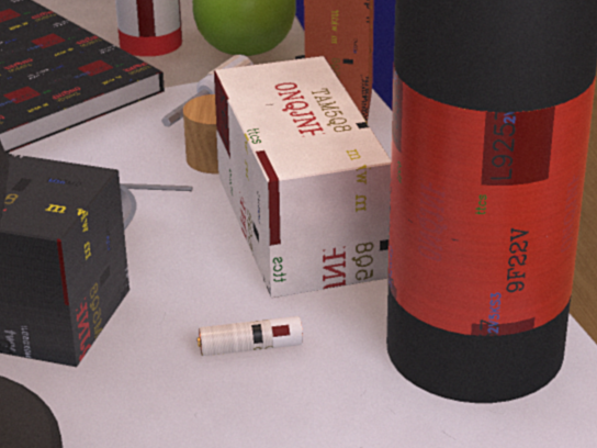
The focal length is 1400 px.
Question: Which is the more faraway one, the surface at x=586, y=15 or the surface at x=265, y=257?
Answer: The surface at x=265, y=257 lies farther out.

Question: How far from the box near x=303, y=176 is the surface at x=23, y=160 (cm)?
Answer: My estimate is 14.1 cm.

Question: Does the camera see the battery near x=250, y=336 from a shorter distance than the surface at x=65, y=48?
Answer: yes

